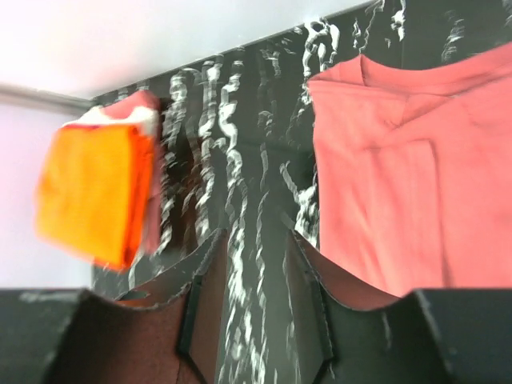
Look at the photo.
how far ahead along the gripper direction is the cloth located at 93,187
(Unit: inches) 8.8 in or so.
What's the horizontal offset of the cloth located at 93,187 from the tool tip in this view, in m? Something like 0.242 m left.
